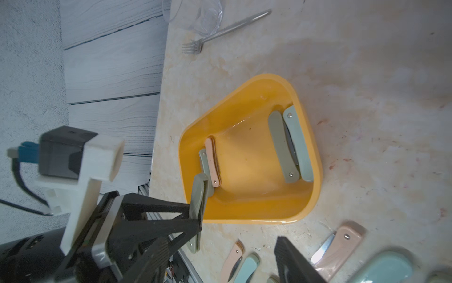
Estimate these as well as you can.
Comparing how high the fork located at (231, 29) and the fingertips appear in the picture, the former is higher.
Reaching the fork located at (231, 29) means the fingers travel 1.2cm to the right, 14.4cm up and 30.0cm forward.
